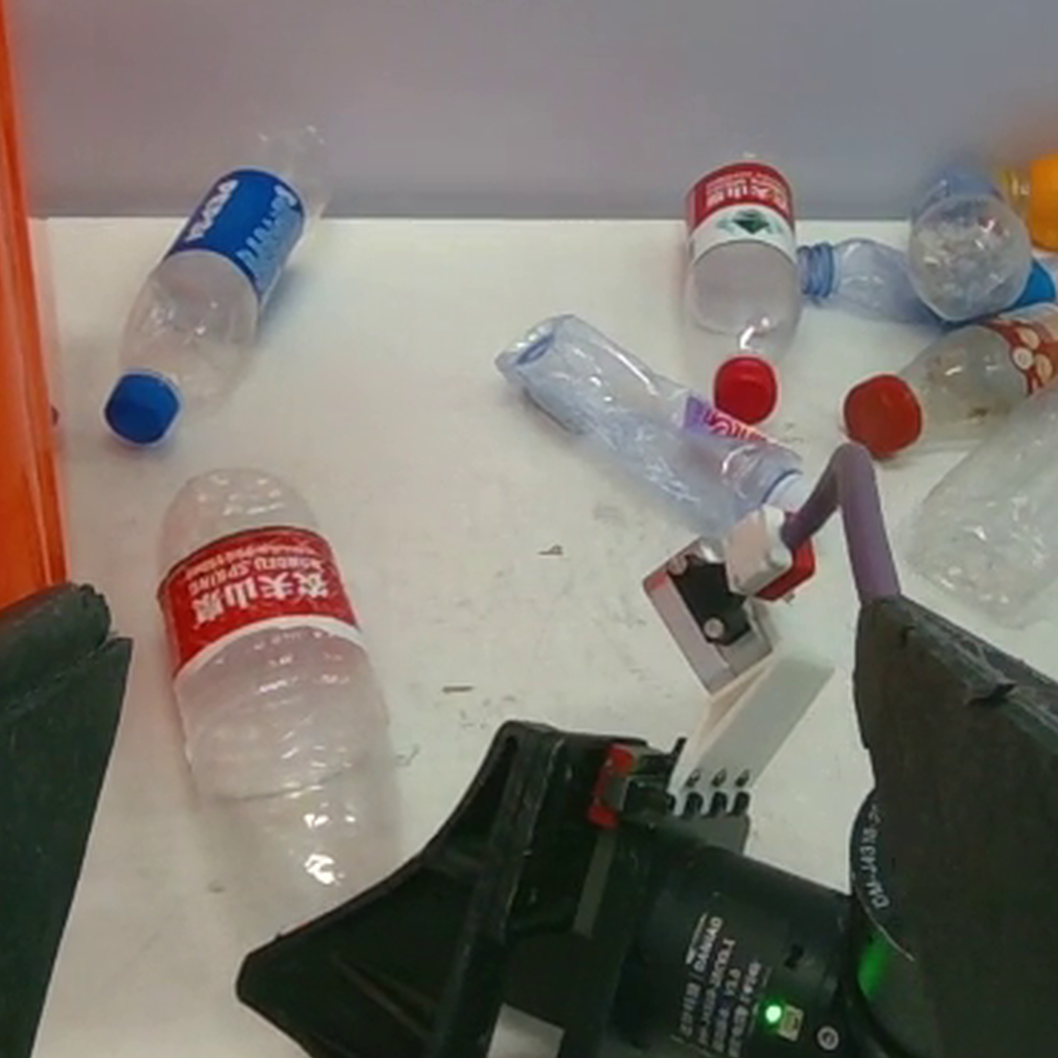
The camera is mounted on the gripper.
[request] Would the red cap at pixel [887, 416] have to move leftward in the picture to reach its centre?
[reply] yes
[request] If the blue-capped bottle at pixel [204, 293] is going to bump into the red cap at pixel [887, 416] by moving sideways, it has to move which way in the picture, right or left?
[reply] right
